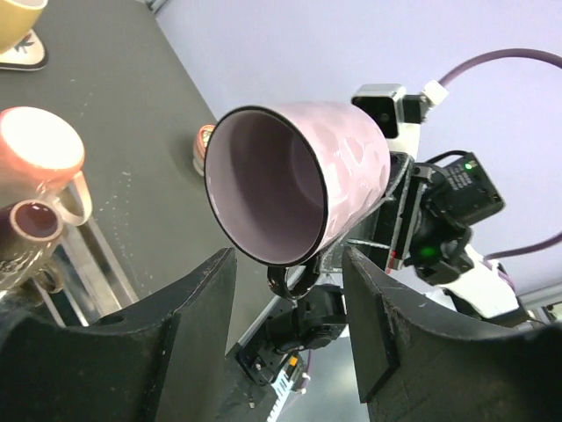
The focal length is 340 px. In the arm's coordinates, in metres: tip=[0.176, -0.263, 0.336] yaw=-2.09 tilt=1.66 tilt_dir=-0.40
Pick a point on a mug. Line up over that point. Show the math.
Mug: at (297, 170)
Going straight down, the gripper lands at: (4, 416)
Error right in the image ≈ 0.022 m
Error up in the image ≈ 0.100 m
Image right, in the arm's axes = (cos(yaw), sin(yaw)) = (cos(-2.09), sin(-2.09)) = (-0.496, -0.868)
Image up, in the arm's axes = (-sin(yaw), cos(yaw)) = (0.868, -0.496)
Move = error right × image right + error up × image up = 0.022 × (-0.496, -0.868) + 0.100 × (0.868, -0.496) = (0.076, -0.069) m
Target = tip + move = (0.176, -0.263) + (0.076, -0.069) = (0.252, -0.332) m
Distance to move = √(0.076² + (-0.069)²) = 0.103 m
Lined up before the move (within 0.02 m)? 0.103 ≥ 0.02, so no
